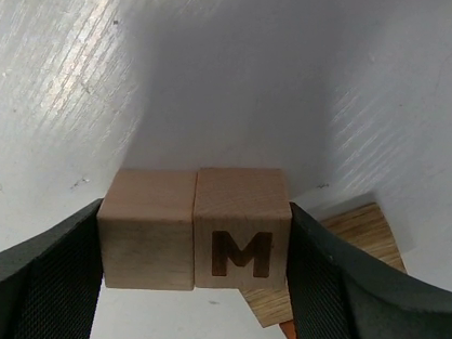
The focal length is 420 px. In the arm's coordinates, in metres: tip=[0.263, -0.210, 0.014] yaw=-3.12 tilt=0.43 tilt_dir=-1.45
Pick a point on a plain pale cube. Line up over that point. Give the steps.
Plain pale cube: pixel (146, 227)
Where the gripper would land: (194, 207)
Error right in the image ~ -0.013 m
Error up in the image ~ 0.007 m, after correcting for the viewing angle (in raw pixels, the point is below the landing spot)
Image right, in the arm's axes = (cos(yaw), sin(yaw)) = (cos(-3.12), sin(-3.12)) = (-1.000, -0.022)
Image up, in the arm's axes = (-sin(yaw), cos(yaw)) = (0.022, -1.000)
Move = error right * image right + error up * image up = -0.013 * (-1.000, -0.022) + 0.007 * (0.022, -1.000) = (0.013, -0.007) m
New position = tip + move = (0.263, -0.210) + (0.013, -0.007) = (0.276, -0.217) m
Distance to move = sqrt(0.013**2 + (-0.007)**2) = 0.015 m
Lined up before moving (within 0.02 m)? 0.015 < 0.02, so yes
